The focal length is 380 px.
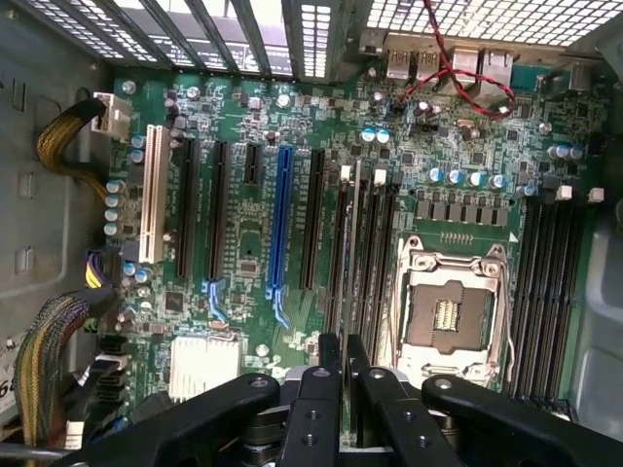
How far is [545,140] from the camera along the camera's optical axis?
24.9 cm

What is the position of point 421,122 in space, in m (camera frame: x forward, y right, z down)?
(0.244, 0.071, -0.074)

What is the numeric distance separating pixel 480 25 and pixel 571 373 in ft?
0.75

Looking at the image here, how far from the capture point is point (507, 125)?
248 millimetres

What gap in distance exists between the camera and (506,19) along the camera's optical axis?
0.19 meters

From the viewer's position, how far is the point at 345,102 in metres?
0.25

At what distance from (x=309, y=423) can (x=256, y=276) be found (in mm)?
178

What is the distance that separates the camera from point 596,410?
0.782 ft

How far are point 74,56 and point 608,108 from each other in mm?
333

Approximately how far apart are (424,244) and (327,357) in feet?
0.48

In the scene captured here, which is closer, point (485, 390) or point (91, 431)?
point (485, 390)

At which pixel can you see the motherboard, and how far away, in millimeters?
(253,224), 254 millimeters

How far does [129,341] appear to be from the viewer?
259mm

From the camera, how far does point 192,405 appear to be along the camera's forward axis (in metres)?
0.09

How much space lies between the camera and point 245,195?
0.828 ft

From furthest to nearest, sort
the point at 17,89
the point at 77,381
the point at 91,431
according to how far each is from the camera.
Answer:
the point at 77,381, the point at 91,431, the point at 17,89

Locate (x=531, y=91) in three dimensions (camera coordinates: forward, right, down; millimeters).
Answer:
(246, 143, -95)

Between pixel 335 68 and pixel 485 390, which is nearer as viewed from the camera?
pixel 485 390
